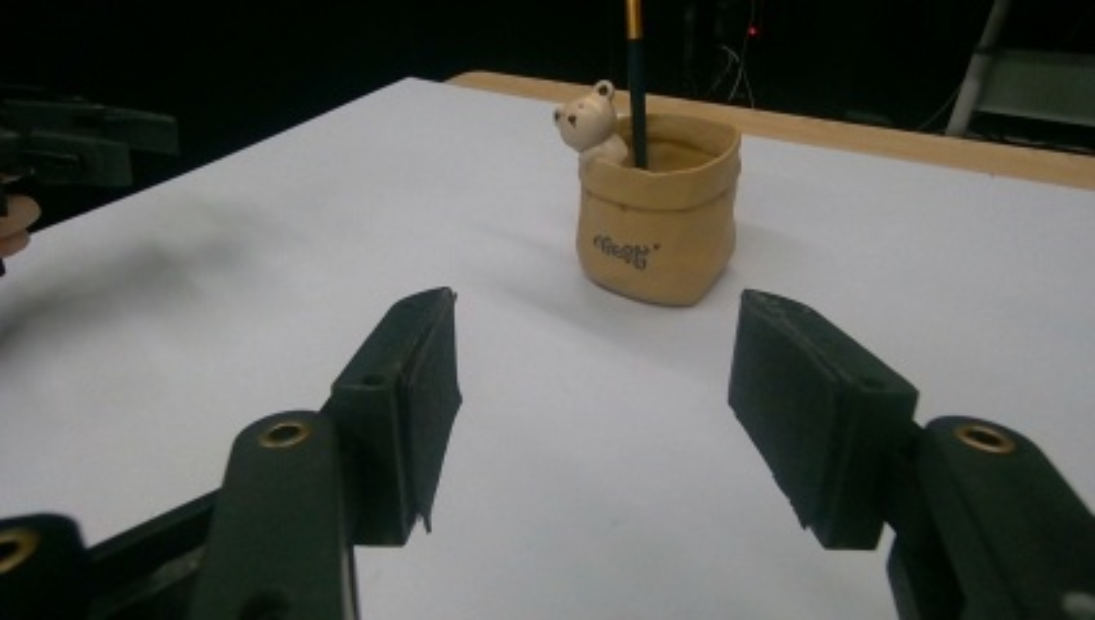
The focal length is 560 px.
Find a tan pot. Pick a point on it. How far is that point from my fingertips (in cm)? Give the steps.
Where the fingertips would meet: at (590, 342), depth ~ 11.2 cm
Tan pot: at (654, 218), depth ~ 25.8 cm
Ahead = object depth - fingertip depth = 25.8 - 11.2 = 14.6 cm
Right of the fingertips ~ 4.1 cm
Down from the fingertips ~ -4.9 cm
Straight-line distance = sqrt(ahead**2 + right**2 + down**2) = sqrt(14.6**2 + 4.1**2 + (-4.9)**2) = 15.9 cm
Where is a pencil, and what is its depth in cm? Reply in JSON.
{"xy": [636, 71], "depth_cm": 28.3}
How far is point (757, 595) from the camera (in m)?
0.180
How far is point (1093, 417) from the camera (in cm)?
21.1
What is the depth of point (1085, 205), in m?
0.311
